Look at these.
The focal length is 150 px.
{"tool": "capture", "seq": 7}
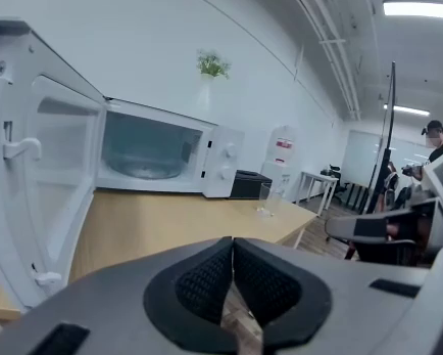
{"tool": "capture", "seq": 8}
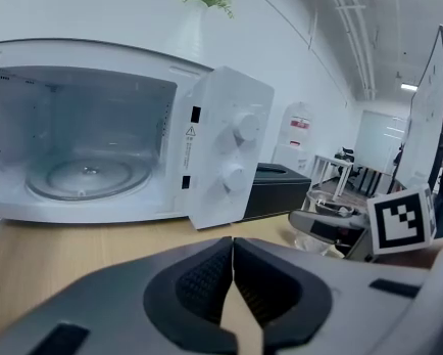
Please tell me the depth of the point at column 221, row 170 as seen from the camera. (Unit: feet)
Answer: 0.7
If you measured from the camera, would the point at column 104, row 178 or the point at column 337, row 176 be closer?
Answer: point at column 104, row 178
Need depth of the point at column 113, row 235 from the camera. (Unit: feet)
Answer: 0.7
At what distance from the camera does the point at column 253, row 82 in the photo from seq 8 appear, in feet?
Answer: 0.6
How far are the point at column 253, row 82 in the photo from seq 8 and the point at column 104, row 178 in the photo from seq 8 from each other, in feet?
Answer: 1.0
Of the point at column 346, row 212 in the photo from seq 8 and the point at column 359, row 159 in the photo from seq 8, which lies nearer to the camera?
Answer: point at column 346, row 212 in the photo from seq 8
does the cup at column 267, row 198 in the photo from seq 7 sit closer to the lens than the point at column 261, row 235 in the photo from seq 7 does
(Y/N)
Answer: N
